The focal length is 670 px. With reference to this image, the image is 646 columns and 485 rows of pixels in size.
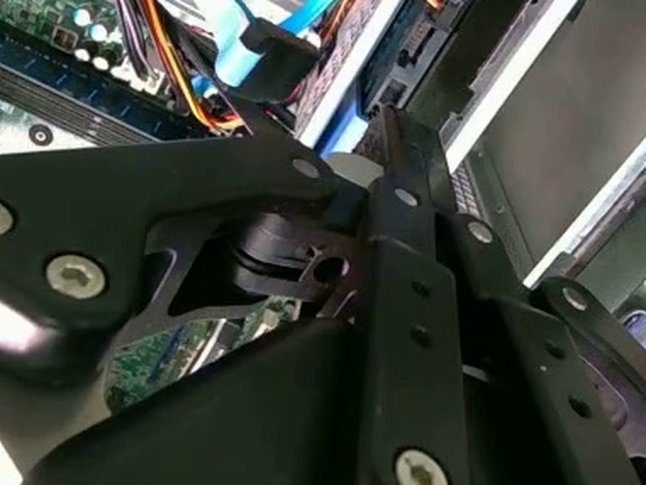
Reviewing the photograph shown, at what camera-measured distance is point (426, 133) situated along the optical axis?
152 millimetres

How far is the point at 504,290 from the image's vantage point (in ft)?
0.357

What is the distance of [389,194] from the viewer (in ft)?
0.390

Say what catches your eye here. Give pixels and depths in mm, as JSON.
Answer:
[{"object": "cage", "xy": [609, 48], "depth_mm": 256}]

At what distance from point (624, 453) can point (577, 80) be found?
0.740 ft

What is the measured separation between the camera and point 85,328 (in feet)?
0.222

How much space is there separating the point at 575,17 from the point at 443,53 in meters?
0.154

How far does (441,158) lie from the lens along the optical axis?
14.4 cm

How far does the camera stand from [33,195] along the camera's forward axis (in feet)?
0.258

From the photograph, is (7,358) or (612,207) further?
(612,207)

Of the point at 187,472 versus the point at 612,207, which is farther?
the point at 612,207

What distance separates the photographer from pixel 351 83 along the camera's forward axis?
0.193 metres

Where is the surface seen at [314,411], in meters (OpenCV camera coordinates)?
(-0.001, 0.019, 0.077)

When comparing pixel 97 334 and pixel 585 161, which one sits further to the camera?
pixel 585 161

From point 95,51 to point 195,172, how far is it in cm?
25.1

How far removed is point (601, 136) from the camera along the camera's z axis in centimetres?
23.8

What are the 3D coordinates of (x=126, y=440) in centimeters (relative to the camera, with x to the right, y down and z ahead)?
(-1.8, 1.8, 6.4)

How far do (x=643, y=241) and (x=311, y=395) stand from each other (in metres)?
0.142
